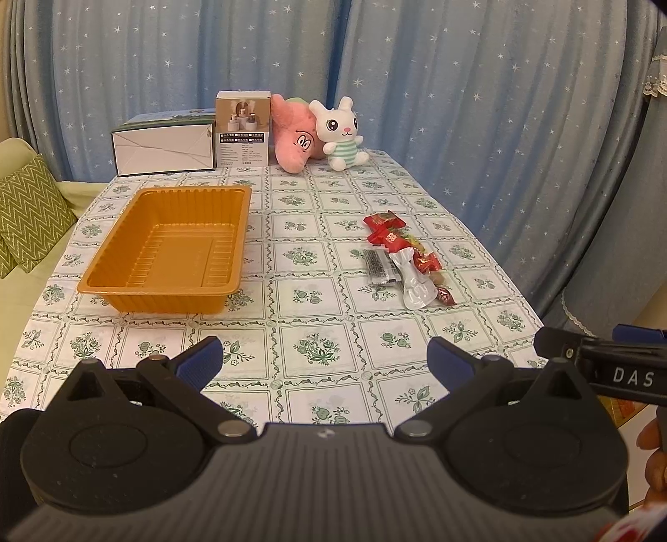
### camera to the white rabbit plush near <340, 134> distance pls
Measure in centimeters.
Around 72.6 cm.

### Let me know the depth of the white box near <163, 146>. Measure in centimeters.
About 65.3 cm from the camera.

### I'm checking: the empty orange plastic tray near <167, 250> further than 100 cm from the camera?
nope

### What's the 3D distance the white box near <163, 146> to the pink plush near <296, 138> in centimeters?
Somewhere around 33.9 cm.

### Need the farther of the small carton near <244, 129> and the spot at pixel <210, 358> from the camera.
Farther: the small carton near <244, 129>

